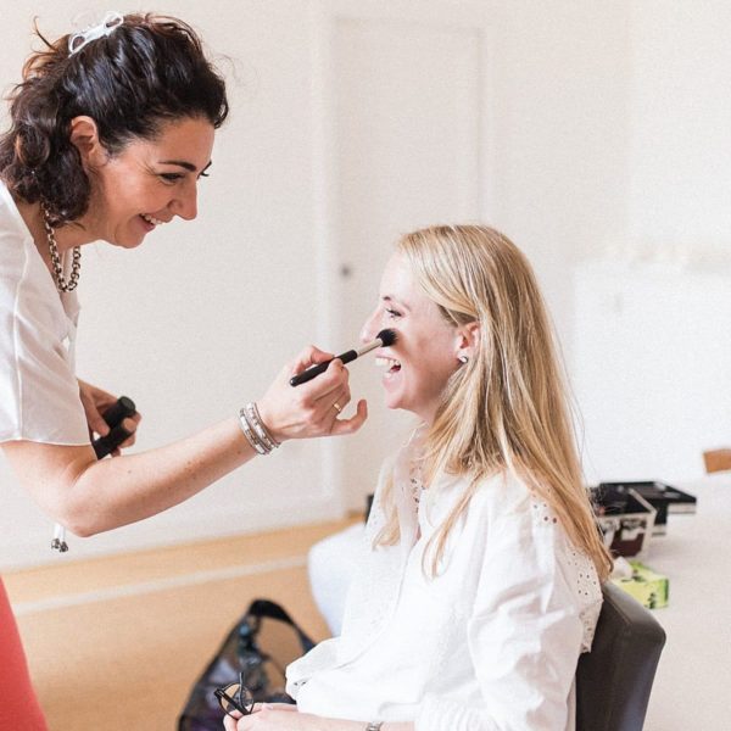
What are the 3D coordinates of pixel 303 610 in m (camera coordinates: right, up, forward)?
(-0.19, -0.75, 2.72)

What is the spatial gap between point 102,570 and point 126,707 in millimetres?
959

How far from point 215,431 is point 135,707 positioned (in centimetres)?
132

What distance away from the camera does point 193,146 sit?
1.26m

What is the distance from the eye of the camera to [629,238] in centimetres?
400

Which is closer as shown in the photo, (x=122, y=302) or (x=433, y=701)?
(x=433, y=701)

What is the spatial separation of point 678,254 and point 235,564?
204 centimetres

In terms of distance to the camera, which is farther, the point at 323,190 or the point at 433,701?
the point at 323,190

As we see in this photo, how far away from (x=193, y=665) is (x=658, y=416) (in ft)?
6.67

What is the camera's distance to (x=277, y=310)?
11.0 ft

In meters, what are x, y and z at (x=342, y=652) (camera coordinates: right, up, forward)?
(-0.03, -0.40, 1.23)

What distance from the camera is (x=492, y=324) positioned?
1180 millimetres

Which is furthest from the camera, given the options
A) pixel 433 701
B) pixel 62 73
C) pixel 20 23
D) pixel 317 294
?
pixel 317 294

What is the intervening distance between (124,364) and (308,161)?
1011 millimetres

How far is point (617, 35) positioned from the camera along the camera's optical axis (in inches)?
153

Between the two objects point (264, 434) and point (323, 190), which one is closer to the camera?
point (264, 434)

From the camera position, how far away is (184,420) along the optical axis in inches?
128

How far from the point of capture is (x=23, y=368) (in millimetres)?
1141

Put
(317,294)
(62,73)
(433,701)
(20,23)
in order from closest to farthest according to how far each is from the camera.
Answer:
(433,701)
(62,73)
(20,23)
(317,294)

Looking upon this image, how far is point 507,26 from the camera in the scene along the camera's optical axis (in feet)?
12.0

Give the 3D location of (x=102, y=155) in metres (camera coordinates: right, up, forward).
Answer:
(-0.37, 0.29, 1.24)

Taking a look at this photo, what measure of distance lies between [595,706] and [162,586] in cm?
216

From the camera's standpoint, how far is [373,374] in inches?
142
